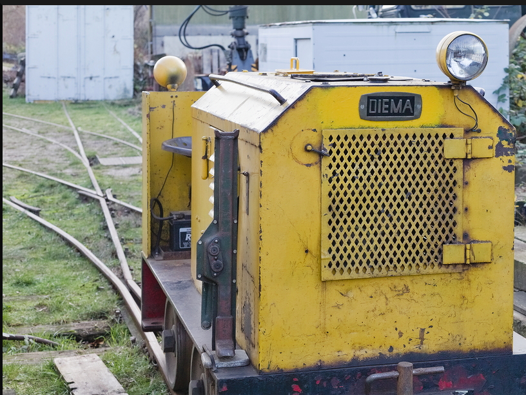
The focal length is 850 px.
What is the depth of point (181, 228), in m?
5.137
